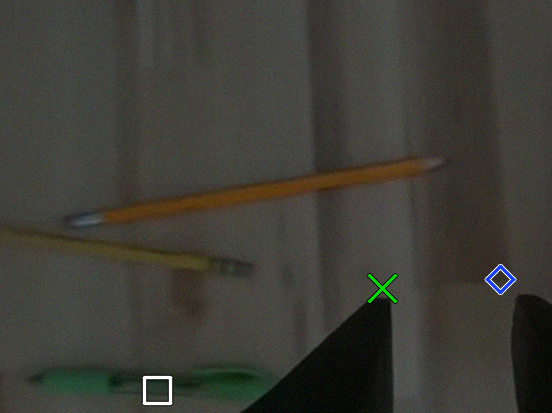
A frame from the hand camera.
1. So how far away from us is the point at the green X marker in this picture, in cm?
26.5 cm
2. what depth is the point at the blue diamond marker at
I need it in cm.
24.9 cm
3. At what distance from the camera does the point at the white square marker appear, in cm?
29.0 cm
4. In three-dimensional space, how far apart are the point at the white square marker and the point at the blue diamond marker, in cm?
16.9 cm
